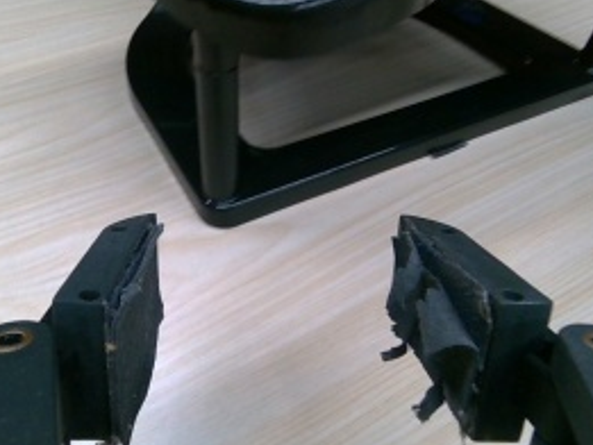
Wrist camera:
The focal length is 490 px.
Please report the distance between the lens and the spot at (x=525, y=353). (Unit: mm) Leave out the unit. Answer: 77
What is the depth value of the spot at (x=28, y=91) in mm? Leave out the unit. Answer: 292
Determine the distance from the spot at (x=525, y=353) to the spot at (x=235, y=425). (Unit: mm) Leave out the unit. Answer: 119
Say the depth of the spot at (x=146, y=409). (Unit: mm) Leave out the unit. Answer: 169
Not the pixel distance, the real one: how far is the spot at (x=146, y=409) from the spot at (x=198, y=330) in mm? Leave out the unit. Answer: 36
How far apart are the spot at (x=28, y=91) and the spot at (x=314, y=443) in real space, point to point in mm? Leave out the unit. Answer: 266
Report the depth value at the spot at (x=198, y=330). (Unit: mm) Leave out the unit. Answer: 192
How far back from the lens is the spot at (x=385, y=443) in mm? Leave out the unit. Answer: 171
